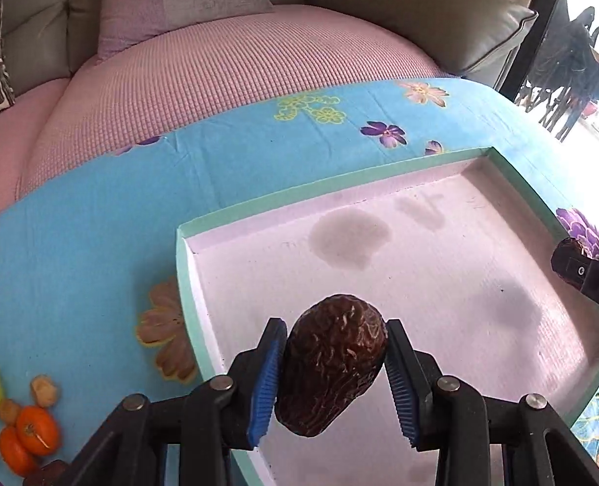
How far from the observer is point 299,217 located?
0.22 metres

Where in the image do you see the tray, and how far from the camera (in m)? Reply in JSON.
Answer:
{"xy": [185, 274], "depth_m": 0.166}

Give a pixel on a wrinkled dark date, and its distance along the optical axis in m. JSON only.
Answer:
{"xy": [331, 372], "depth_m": 0.096}

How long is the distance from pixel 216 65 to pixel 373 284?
37.6cm

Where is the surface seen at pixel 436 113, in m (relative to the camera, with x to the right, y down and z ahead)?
(0.167, -0.164, 0.322)

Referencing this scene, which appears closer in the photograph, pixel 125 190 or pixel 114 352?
pixel 114 352

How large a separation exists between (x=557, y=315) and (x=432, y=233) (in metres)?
0.13

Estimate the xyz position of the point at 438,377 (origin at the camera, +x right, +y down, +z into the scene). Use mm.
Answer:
(41, 41, 77)

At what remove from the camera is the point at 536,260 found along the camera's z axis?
0.672 feet

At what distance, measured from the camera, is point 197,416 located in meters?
0.07

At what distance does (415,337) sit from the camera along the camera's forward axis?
173 mm

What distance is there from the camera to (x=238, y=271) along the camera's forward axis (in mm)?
197

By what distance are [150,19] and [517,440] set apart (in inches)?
29.59

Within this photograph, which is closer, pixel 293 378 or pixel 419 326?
pixel 293 378

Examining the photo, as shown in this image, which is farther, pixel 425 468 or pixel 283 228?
pixel 283 228

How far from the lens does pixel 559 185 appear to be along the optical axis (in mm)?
258

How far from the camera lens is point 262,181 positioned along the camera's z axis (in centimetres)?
24.5

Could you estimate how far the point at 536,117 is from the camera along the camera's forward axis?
99.7cm

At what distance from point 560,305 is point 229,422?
26.3 centimetres
